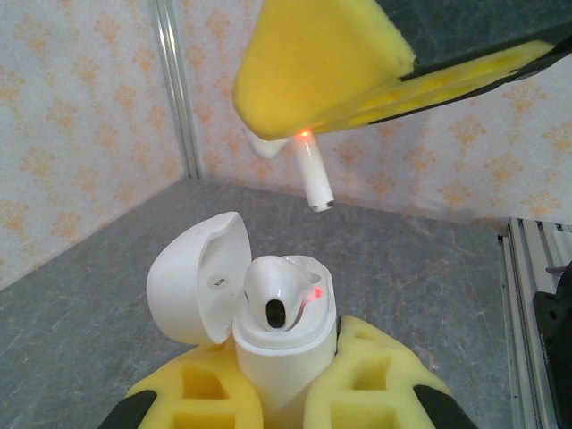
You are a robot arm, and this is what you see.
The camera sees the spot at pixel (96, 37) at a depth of 64cm.
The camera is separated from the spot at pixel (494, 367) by 39cm.
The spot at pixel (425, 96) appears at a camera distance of 9cm.
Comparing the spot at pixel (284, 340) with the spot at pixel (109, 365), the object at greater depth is the spot at pixel (109, 365).
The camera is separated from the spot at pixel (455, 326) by 44cm.
